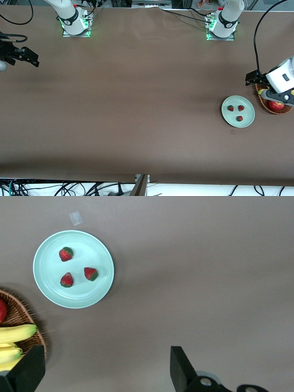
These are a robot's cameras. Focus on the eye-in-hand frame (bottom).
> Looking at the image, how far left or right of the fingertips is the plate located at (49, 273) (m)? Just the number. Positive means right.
-0.173
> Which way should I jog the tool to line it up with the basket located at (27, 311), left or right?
left
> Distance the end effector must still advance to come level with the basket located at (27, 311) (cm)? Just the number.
36.1
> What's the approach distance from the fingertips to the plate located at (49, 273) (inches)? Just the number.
14.8
